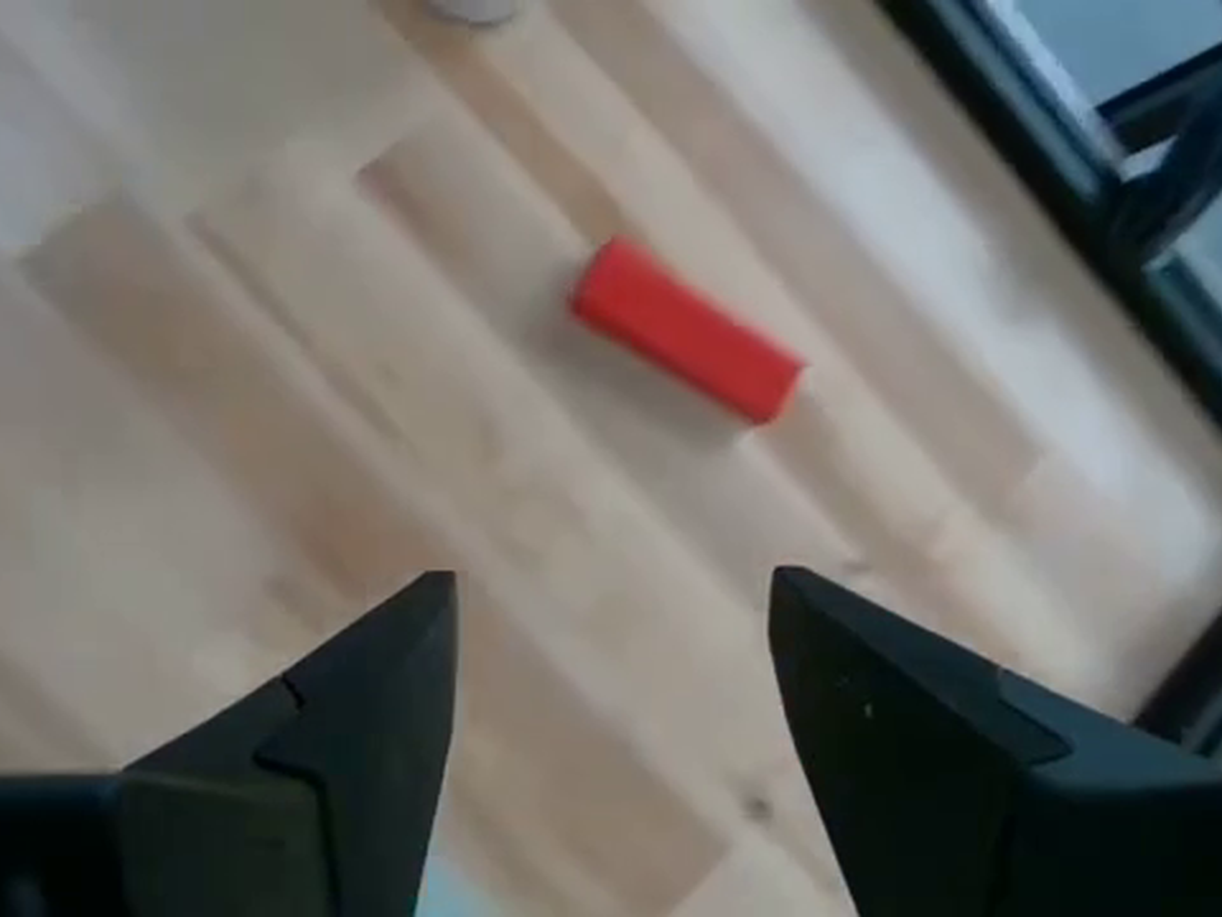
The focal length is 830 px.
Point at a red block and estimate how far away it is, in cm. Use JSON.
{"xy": [686, 324], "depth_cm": 27.0}
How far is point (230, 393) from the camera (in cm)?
25.8
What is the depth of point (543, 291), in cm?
28.1
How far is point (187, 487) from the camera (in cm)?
25.5
